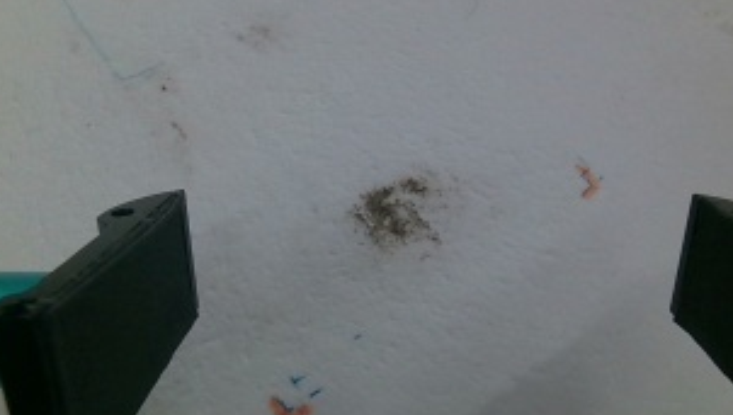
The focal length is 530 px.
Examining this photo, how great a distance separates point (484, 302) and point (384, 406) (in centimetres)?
3.4

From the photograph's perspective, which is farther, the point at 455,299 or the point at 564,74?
the point at 564,74

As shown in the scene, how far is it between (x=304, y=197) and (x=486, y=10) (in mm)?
93

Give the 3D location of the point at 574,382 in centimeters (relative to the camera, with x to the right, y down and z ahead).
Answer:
(4.8, 4.0, 12.1)

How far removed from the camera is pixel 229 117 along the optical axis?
14.8 centimetres

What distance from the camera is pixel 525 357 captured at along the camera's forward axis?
0.12 meters

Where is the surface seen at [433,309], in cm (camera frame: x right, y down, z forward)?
(1.6, 2.4, 12.7)

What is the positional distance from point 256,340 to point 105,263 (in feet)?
0.19

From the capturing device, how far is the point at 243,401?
11.5cm

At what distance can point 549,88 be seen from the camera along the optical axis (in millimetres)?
161

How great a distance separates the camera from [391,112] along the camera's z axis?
0.15m

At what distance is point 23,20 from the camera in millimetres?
161

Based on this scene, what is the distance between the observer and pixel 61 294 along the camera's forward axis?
6.2cm

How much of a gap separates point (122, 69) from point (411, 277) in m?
0.10

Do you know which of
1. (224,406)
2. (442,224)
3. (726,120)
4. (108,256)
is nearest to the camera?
(108,256)

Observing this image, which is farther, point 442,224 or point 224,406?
point 442,224

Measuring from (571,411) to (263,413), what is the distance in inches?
2.67

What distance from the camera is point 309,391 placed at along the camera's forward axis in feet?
0.38

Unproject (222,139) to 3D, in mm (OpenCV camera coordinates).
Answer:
(-39, -19, 145)

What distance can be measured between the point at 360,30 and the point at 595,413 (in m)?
0.13

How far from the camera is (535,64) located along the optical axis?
6.50 inches

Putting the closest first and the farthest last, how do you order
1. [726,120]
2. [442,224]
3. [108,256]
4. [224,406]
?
[108,256], [224,406], [442,224], [726,120]

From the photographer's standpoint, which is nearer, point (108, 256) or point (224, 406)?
point (108, 256)
